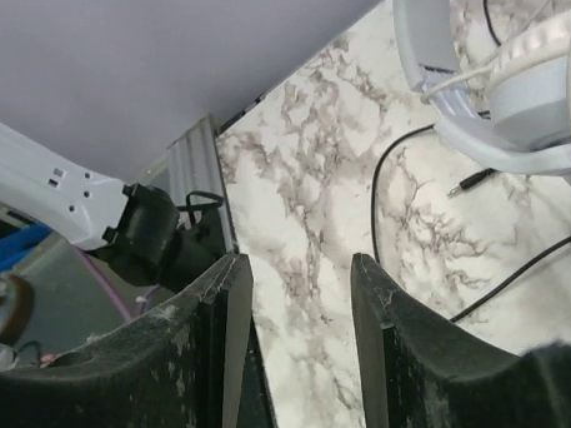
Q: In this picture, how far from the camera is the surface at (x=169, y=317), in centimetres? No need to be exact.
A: 10 centimeters.
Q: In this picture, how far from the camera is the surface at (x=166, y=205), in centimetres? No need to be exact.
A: 51 centimeters.
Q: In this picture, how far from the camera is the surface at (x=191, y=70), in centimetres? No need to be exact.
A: 72 centimeters.
